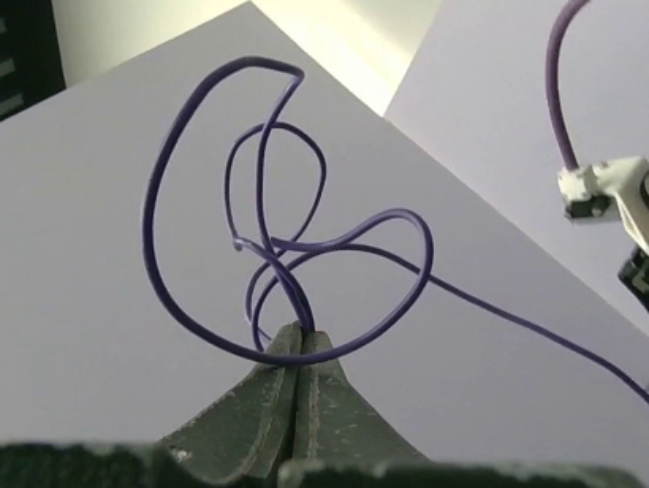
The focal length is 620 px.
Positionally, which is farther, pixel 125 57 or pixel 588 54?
pixel 125 57

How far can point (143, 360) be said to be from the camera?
737 mm

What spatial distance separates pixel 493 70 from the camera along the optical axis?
906mm

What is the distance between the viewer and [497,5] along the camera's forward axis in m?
0.85

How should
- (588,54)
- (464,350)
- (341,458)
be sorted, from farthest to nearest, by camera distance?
(464,350) → (588,54) → (341,458)

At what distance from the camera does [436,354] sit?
2.831ft

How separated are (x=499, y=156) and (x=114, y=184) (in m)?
0.58

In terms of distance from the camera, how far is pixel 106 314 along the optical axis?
756 millimetres

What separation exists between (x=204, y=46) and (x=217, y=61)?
0.04m

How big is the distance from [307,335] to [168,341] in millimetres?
654

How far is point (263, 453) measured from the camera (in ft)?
0.25

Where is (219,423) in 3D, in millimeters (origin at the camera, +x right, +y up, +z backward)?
(-15, -26, -88)

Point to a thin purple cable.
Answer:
[306, 247]

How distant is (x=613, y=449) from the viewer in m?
0.86

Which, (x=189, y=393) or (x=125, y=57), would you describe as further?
(x=125, y=57)

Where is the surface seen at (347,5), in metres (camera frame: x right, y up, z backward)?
(0.039, 0.404, -1.068)

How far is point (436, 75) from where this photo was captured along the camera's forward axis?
978mm

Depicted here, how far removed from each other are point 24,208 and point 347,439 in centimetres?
82.2
